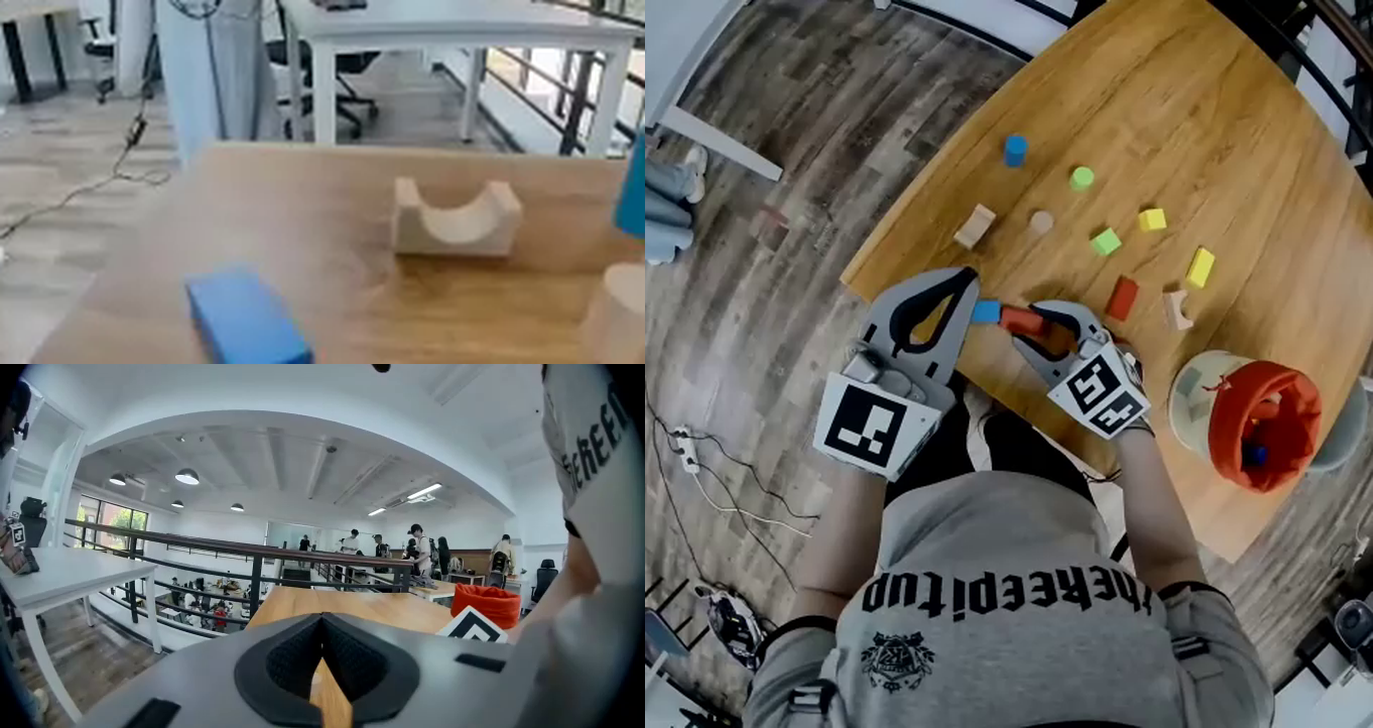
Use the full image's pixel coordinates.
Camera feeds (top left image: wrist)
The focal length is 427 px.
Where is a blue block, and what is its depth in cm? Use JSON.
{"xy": [251, 319], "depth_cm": 16.0}
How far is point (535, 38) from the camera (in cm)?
101.7
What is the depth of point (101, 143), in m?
2.378
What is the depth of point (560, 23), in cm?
101.3
